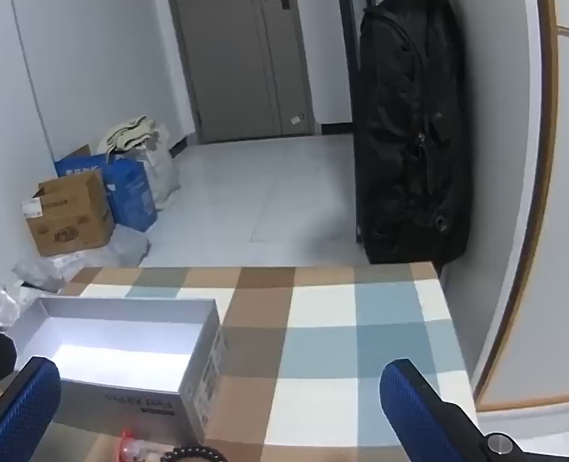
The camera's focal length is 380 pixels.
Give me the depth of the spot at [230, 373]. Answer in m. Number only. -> 0.30
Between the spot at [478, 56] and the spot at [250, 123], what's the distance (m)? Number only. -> 2.28
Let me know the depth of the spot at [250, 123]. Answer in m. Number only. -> 2.58
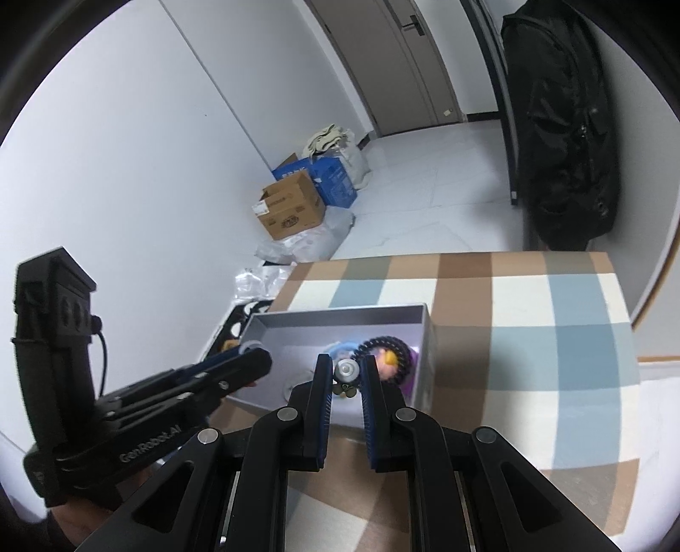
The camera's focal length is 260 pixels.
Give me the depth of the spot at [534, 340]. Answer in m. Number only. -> 0.18
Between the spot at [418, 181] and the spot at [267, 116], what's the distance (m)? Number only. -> 0.93
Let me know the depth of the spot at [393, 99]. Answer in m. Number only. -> 1.84
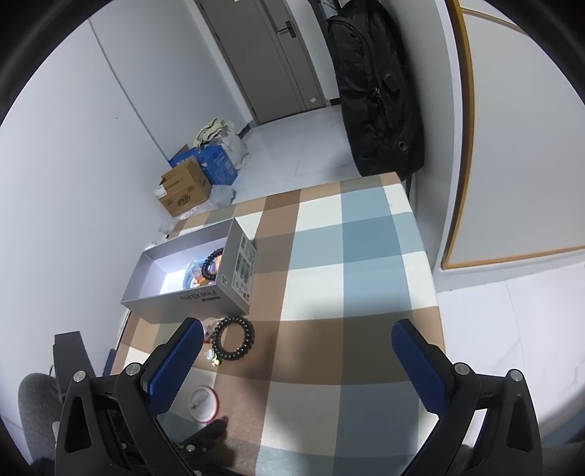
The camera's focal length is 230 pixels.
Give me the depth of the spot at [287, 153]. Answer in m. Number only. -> 1.48
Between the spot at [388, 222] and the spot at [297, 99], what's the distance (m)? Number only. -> 2.39
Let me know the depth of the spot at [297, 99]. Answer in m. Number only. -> 2.01
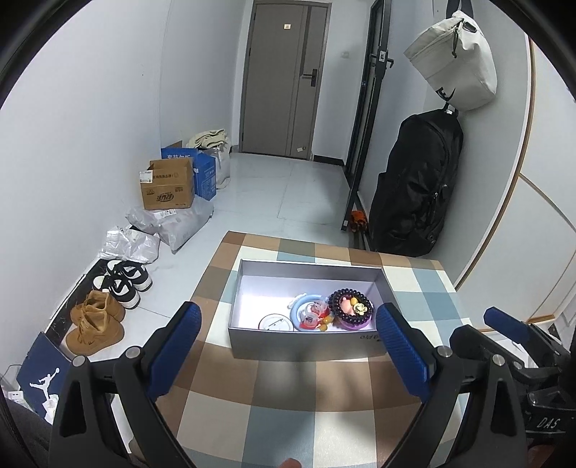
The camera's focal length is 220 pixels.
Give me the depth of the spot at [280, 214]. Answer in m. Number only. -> 1.34
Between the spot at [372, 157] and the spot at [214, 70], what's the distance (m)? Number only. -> 1.49
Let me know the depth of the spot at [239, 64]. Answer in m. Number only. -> 1.76
